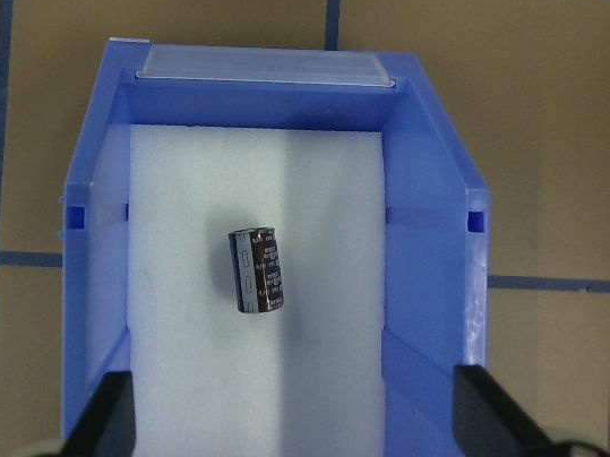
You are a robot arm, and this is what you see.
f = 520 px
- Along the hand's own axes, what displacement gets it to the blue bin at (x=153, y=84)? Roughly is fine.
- 7 centimeters left, 11 centimeters up and 17 centimeters forward to reach the blue bin.
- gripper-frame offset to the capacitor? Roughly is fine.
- 1 centimeter left, 0 centimeters up and 17 centimeters forward in the hand's frame.
